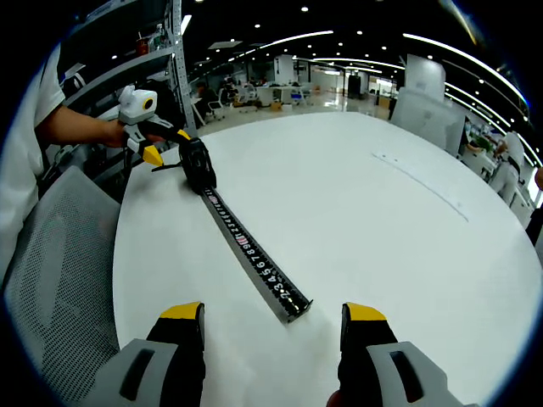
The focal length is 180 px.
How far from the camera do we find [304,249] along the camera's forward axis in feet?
0.62

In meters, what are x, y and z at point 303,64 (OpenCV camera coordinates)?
(0.866, -4.578, 4.047)

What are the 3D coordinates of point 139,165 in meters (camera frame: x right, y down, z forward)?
(-0.446, -0.160, 0.454)

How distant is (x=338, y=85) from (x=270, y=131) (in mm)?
5777

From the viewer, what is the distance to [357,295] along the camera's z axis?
0.479 ft

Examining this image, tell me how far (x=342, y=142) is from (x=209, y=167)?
0.31 metres

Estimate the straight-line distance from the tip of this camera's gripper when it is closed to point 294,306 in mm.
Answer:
23

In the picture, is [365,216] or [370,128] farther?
[370,128]

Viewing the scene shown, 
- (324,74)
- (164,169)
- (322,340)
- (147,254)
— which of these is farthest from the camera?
(324,74)

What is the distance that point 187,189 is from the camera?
299 mm

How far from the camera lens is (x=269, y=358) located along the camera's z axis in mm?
112

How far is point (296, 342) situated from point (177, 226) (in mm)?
201

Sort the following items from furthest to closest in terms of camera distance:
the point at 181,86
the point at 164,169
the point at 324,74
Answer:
the point at 324,74 → the point at 181,86 → the point at 164,169

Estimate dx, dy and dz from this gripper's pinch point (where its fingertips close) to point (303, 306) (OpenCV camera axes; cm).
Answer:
(2.0, 1.6, 1.0)

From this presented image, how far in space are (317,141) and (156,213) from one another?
0.38 meters

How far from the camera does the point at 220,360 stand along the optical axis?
0.355 feet

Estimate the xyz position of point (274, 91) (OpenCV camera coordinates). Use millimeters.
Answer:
(-15, -3243, 3975)

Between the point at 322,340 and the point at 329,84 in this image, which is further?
the point at 329,84

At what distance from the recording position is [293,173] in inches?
11.75

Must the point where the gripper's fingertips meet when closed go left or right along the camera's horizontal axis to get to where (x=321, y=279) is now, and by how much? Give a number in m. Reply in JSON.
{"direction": "right", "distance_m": 0.041}

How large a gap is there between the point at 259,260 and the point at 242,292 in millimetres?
37

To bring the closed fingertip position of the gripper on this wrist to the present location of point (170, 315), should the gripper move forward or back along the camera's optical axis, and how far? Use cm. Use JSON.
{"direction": "back", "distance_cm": 5.0}

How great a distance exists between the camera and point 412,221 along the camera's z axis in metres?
0.20

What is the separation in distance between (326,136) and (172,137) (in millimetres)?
372

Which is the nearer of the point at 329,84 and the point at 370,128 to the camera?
the point at 370,128

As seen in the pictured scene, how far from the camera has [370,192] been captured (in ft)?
0.83

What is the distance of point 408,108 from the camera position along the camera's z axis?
68.0 cm
